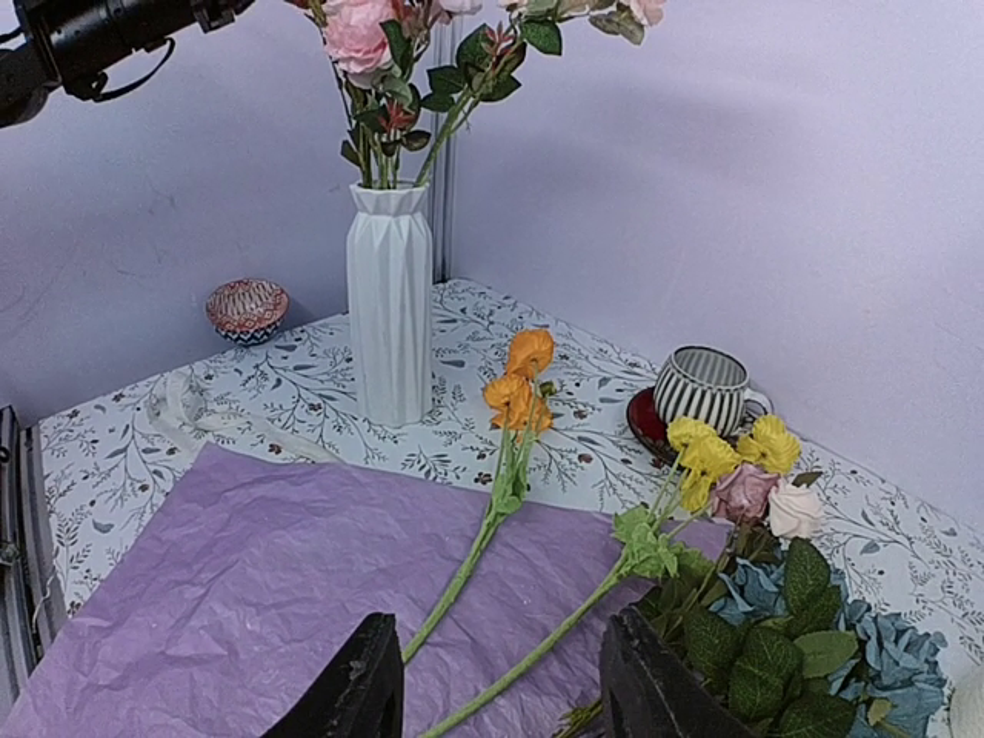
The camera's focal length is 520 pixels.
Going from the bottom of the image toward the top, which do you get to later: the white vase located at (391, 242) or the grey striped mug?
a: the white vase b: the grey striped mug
a

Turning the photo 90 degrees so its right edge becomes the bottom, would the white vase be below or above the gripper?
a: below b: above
b

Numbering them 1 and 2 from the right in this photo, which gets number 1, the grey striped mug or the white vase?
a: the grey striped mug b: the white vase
a

